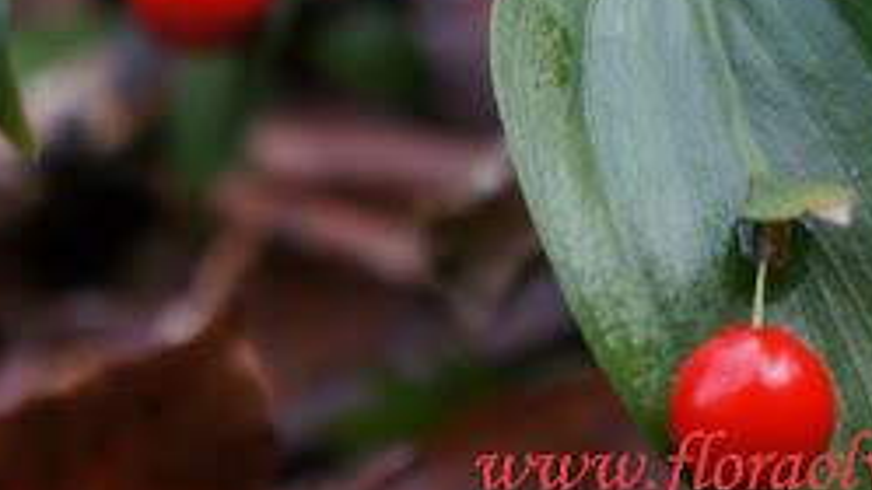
To grasp the shiny red fruit at (754, 397), the gripper must open about 1.1 cm.
The photo places the shiny red fruit at (754, 397) at a depth of 23.3 cm.
